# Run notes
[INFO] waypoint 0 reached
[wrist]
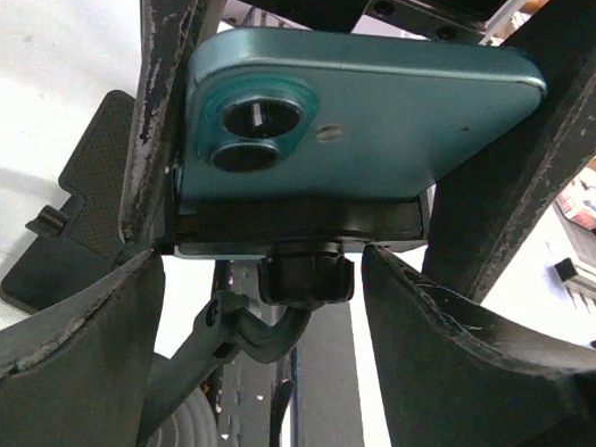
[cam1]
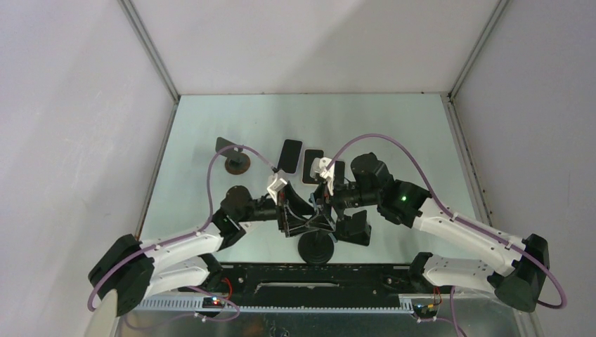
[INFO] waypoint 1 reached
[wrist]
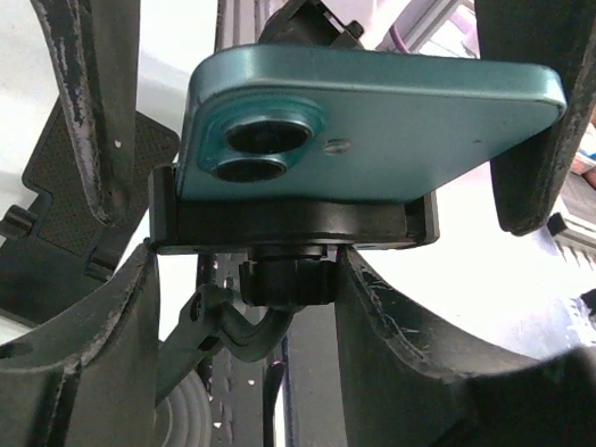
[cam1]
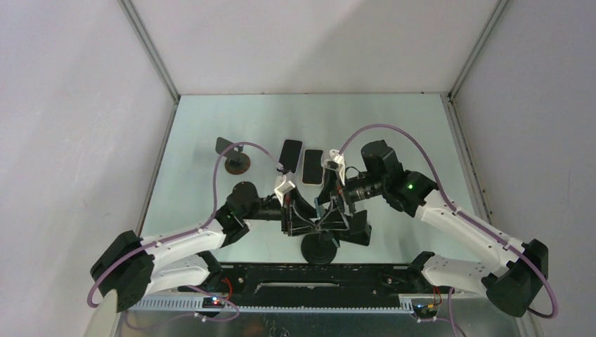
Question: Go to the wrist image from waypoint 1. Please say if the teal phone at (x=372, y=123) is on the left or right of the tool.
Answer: Right, no doubt.

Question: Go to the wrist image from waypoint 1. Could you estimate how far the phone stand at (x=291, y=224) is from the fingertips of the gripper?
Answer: It measures 0.03 meters.

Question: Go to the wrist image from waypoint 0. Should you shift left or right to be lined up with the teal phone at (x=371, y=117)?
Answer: Looks like right.

